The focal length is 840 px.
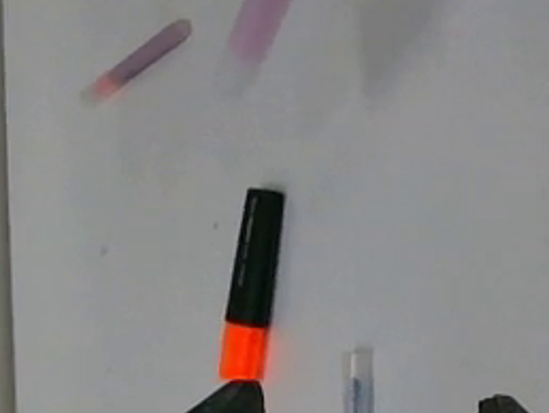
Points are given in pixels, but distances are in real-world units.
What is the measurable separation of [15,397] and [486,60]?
48.4cm

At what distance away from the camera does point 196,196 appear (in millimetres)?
516

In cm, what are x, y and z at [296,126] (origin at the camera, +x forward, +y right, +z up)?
(45.4, 1.3, 4.1)

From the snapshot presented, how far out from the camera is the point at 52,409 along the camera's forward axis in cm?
63.1

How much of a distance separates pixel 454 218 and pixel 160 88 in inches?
10.12

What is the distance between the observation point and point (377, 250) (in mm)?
398

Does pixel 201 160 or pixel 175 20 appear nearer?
pixel 201 160

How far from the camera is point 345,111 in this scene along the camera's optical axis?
42.6cm

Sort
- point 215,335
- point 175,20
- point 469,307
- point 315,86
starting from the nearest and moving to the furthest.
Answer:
1. point 469,307
2. point 315,86
3. point 215,335
4. point 175,20

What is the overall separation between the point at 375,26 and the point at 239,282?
148 mm

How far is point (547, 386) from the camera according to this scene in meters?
0.316

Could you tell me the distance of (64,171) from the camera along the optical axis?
0.647 metres

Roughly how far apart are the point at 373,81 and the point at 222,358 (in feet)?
0.550

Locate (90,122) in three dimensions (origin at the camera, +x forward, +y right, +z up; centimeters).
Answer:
(62.5, -12.7, 5.7)

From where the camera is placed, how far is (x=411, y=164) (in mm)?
388

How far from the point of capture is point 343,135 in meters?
0.425

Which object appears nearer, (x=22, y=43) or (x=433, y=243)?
(x=433, y=243)

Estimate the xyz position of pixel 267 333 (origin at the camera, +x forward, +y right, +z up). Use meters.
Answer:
(0.450, -0.004, -0.068)

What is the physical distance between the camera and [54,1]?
2.248 feet

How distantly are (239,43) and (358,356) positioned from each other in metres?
0.156

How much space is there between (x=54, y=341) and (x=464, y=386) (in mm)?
378

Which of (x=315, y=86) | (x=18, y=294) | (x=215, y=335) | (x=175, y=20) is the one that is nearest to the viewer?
(x=315, y=86)

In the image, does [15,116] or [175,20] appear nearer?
[175,20]
